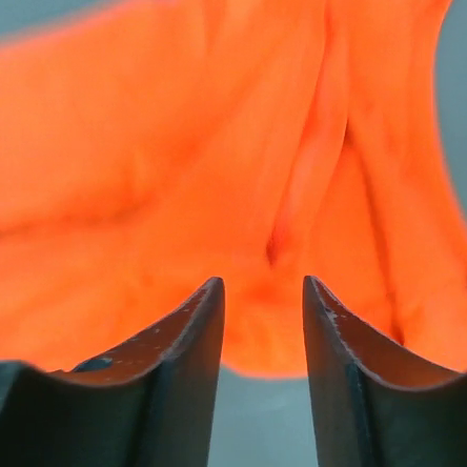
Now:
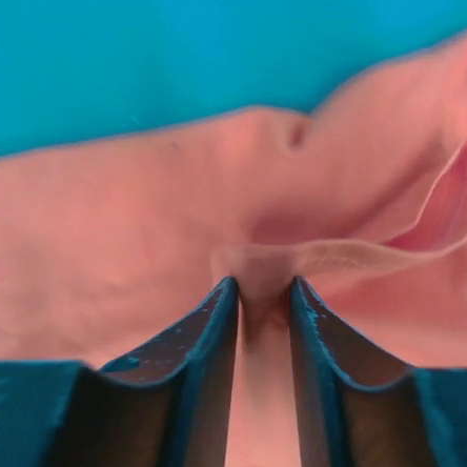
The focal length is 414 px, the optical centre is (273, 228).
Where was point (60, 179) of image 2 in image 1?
[0, 59]
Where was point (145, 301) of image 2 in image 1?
[67, 143]
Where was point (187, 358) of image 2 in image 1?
on the gripper
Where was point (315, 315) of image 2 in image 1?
on the gripper
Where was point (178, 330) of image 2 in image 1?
on the gripper
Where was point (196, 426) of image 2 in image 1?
on the gripper
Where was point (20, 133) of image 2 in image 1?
out of view
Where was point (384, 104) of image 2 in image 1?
out of view
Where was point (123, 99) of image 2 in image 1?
out of view
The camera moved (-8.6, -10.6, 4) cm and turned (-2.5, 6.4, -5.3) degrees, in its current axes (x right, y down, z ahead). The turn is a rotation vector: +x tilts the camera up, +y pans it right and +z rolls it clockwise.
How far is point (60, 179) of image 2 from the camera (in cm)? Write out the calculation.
In image 1: (0, 59)
Lens distortion: too large to triangulate
Estimated depth ≈ 18.1 cm
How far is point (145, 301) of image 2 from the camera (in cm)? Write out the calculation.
In image 1: (67, 143)
Lens distortion: small
Corrected for the turn = (67, 143) rotated by (2.5, -6.4, 5.3) degrees = (13, 95)
Parallax in y = 95 - 301 = -206 px
Pixels from centre = 95 - 228 = -133 px
Depth = (focal length × move down - pixels from centre × move ahead) / parallax = (414 × (-10.6) - (-133) × 4) / (-206) = (-4388.4 - (-532)) / (-206) = -3856.4 / (-206) = 18.7 cm
